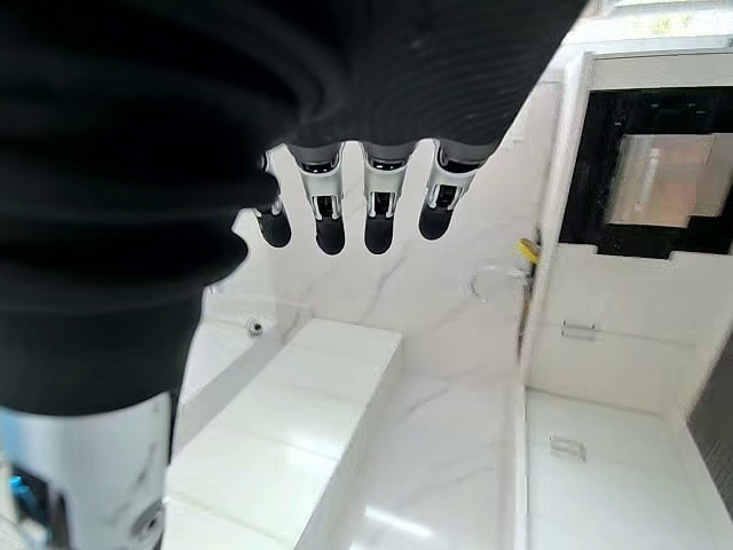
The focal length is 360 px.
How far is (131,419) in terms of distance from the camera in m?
0.061

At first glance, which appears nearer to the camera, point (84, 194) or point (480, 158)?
point (84, 194)

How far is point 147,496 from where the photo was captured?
0.219ft

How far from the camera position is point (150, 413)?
0.064 meters

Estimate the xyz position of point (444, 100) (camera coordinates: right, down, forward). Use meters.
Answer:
(0.020, -0.041, 0.077)

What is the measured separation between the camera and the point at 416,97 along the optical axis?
0.246 feet

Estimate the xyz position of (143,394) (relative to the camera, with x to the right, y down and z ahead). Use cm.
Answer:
(-3.5, 1.7, 6.2)

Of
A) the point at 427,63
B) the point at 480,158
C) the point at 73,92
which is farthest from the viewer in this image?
the point at 480,158

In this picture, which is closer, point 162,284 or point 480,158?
point 162,284

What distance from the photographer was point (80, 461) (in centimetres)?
5.6

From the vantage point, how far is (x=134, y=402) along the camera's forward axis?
61 mm

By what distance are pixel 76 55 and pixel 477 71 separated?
64mm

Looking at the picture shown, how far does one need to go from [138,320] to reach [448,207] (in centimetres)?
13.5

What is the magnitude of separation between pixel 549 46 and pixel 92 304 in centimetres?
8.8

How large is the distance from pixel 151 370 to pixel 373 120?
68 millimetres

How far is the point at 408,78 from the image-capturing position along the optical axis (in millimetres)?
69

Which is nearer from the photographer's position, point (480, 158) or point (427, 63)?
point (427, 63)

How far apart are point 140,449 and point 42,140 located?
0.050m

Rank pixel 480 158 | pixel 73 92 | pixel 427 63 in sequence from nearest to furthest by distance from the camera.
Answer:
pixel 73 92, pixel 427 63, pixel 480 158

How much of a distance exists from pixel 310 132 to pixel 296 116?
24 mm

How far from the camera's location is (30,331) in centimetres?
5.1

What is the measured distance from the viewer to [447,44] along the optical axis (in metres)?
0.062

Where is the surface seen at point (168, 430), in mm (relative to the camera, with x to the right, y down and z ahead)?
(-35, 27, 71)
